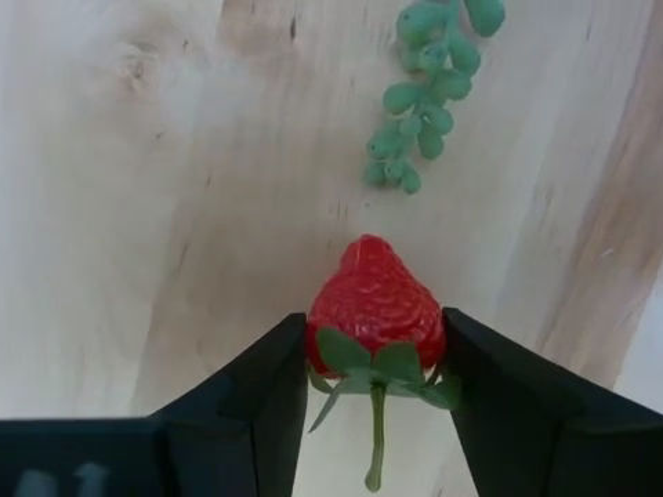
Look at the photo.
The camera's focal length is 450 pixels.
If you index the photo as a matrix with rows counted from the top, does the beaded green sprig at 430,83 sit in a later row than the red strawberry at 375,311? No.
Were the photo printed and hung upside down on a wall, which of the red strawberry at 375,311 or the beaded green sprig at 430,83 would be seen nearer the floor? The beaded green sprig.
